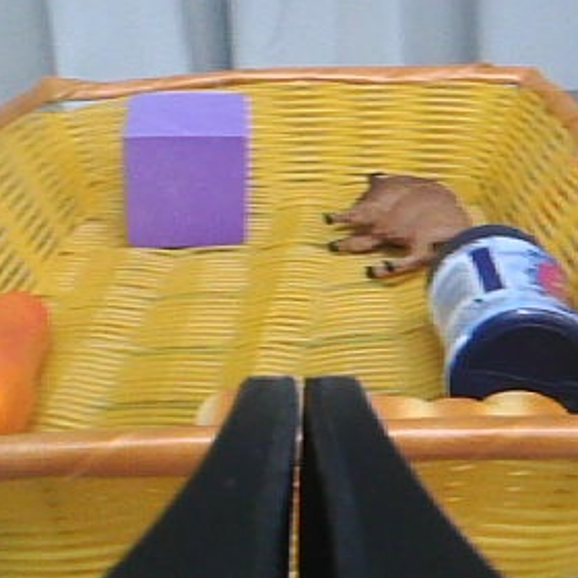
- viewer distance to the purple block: 47.5 centimetres
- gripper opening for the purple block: 5.7 centimetres
